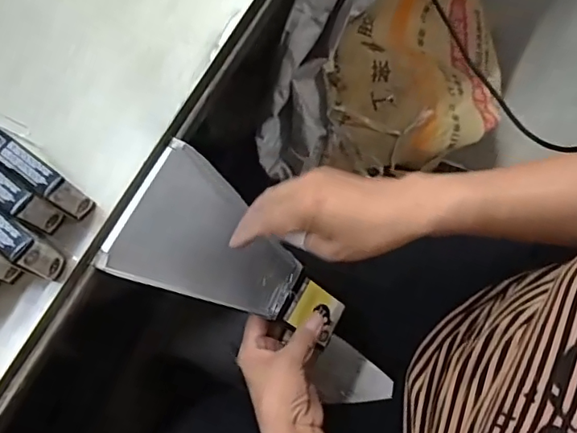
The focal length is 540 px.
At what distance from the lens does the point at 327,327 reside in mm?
519

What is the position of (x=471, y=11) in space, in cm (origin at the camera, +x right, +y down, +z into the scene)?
(38.3, -42.7, 111.7)

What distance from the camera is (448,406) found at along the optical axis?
40.6cm

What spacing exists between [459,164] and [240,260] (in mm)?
847

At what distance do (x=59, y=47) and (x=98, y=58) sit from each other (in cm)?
3.6

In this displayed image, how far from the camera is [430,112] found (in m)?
0.890

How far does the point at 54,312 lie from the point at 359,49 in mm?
683

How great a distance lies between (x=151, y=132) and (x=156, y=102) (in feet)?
0.083

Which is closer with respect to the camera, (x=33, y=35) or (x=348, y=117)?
(x=33, y=35)

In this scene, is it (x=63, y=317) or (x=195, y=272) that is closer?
(x=63, y=317)

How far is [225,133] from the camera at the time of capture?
102.0 centimetres

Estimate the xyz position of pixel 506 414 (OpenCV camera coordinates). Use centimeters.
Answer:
(12.3, 11.1, 30.2)

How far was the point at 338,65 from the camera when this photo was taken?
0.880 meters

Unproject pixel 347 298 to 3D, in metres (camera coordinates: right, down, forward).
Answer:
(0.069, 0.096, 0.631)

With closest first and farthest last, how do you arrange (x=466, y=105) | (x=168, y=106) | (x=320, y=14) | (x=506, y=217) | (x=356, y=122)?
(x=506, y=217), (x=168, y=106), (x=320, y=14), (x=356, y=122), (x=466, y=105)

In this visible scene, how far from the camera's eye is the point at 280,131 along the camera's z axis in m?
0.847

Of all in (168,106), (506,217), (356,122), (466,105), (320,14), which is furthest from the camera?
(466,105)

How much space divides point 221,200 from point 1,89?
0.203 metres

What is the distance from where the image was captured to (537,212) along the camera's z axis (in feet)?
1.303

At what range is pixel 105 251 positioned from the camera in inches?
16.19

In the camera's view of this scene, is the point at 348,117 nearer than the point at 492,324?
No

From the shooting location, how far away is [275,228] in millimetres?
394

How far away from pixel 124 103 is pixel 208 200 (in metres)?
0.105
